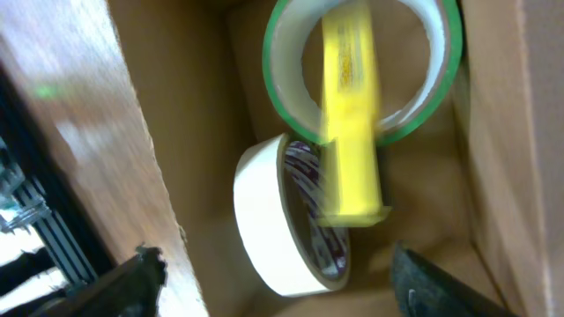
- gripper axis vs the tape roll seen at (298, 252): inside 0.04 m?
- yes
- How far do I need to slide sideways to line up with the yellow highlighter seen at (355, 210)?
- 0.031 m to the right
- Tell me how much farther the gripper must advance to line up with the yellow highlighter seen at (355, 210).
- 0.025 m
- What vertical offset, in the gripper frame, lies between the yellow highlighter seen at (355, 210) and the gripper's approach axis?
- 0.004 m up
